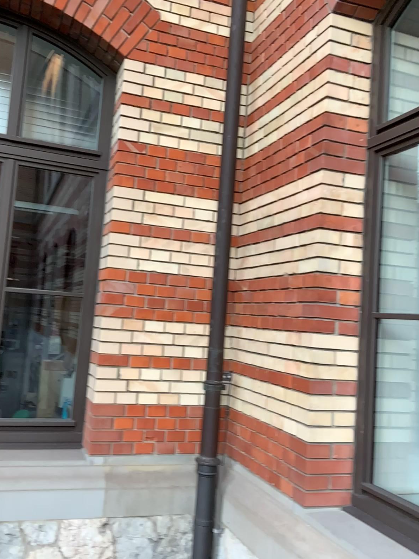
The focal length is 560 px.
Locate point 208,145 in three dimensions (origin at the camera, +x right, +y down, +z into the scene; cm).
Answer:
(-1, -84, 349)

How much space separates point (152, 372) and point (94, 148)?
4.80ft

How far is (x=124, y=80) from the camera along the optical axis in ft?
11.1

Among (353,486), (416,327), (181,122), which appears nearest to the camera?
(353,486)

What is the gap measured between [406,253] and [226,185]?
112 cm

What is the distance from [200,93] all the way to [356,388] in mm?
2031

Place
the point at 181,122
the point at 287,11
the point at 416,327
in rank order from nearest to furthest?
the point at 416,327
the point at 287,11
the point at 181,122

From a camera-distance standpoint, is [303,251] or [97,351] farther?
[97,351]

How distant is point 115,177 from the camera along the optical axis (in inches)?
132

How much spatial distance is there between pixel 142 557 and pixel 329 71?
9.14 ft

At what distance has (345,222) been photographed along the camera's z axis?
2681mm

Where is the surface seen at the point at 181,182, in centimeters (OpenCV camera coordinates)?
(-17, -60, 344)

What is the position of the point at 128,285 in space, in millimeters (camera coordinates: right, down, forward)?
(-480, 38, 3335)

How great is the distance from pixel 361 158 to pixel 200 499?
2.08 m

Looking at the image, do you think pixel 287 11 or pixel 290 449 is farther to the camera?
pixel 287 11

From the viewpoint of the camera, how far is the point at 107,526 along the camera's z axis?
10.2 ft

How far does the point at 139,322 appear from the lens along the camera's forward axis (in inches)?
131

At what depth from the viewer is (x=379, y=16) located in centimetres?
271

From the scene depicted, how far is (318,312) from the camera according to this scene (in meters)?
2.71

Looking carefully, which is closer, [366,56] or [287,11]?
[366,56]

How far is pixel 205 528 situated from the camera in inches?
127

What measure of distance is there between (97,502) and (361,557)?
153cm

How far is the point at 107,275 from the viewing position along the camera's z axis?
330cm
